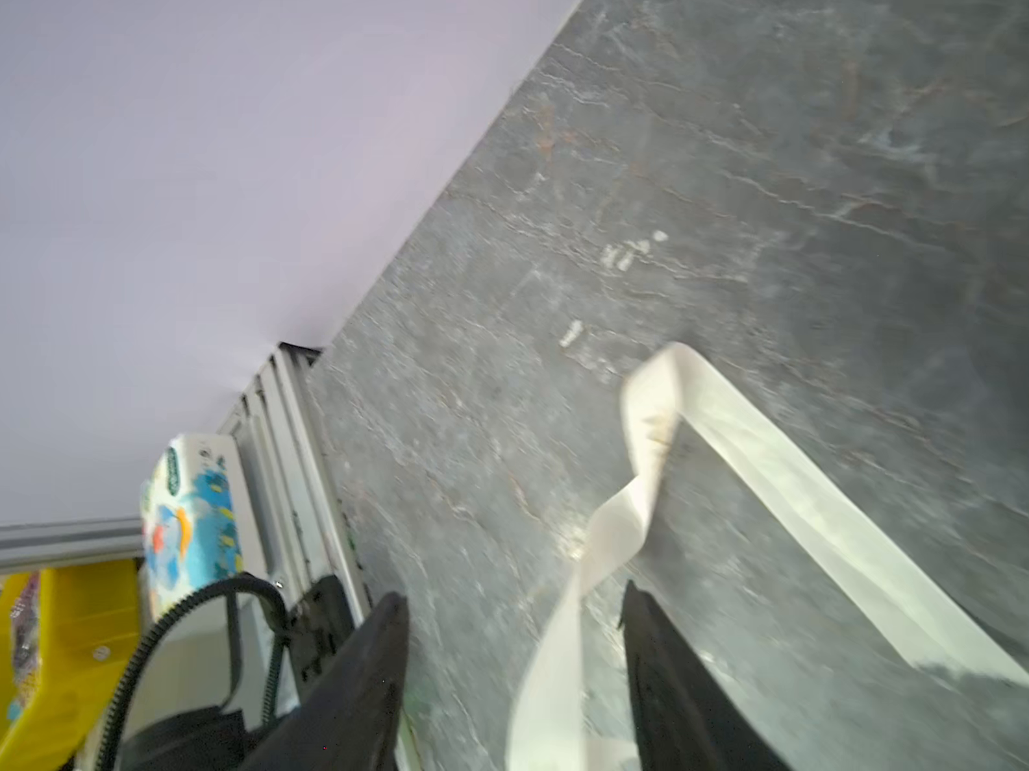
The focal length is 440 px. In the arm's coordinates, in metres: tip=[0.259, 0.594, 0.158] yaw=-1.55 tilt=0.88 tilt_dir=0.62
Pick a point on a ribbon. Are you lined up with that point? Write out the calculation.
Ribbon: pixel (763, 464)
Going straight down, the gripper lands at: (675, 536)
Offset right in the image ~ 0.041 m
Offset up in the image ~ 0.031 m
Image right, in the arm's axes = (cos(yaw), sin(yaw)) = (cos(-1.55), sin(-1.55)) = (0.021, -1.000)
Image up, in the arm's axes = (-sin(yaw), cos(yaw)) = (1.000, 0.021)
Move = offset right * image right + offset up * image up = 0.041 * (0.021, -1.000) + 0.031 * (1.000, 0.021) = (0.032, -0.040) m
Goal = tip + move = (0.259, 0.594) + (0.032, -0.040) = (0.291, 0.554) m
Distance to move = sqrt(0.032**2 + (-0.040)**2) = 0.051 m
Lined up (within 0.02 m)? 0.051 >= 0.02, so no
